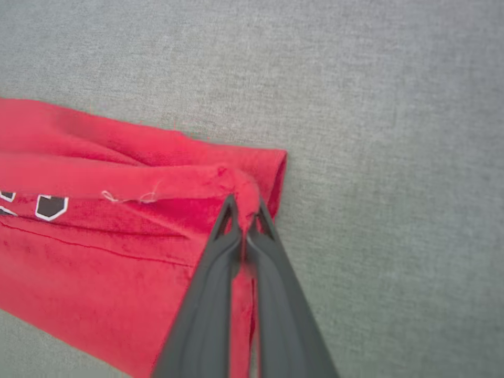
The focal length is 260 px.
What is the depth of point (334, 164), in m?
0.14
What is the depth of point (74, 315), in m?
0.17
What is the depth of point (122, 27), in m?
0.20
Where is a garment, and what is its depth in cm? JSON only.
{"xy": [62, 211], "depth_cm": 18.3}
